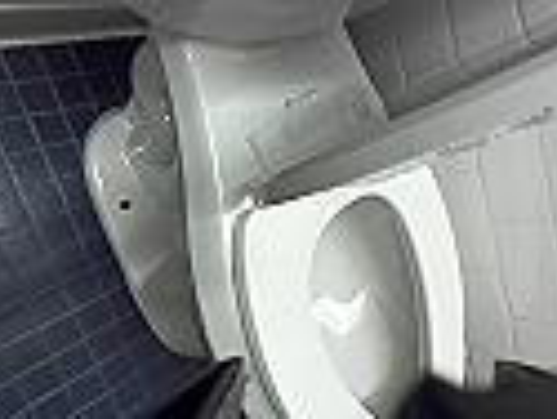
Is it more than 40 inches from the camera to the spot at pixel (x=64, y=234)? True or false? False.
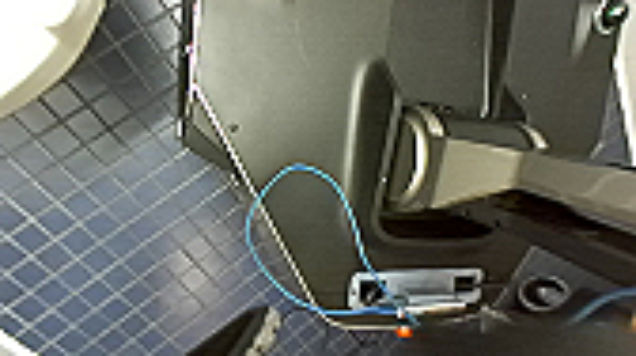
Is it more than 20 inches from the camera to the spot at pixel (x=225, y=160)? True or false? False.
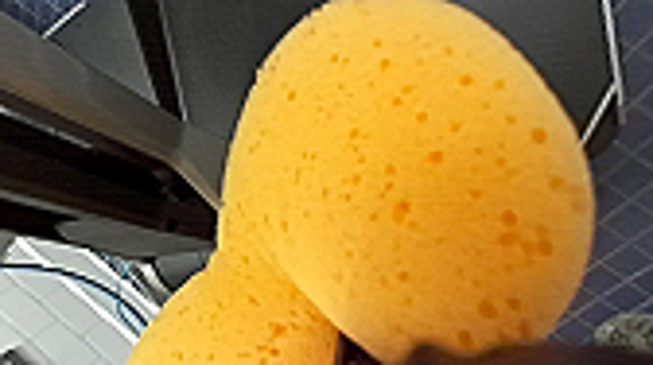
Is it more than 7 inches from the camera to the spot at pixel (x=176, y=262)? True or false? True.
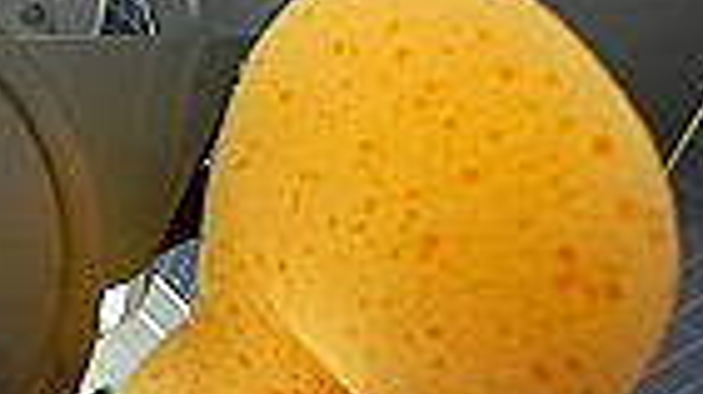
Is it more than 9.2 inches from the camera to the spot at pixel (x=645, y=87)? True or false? True.
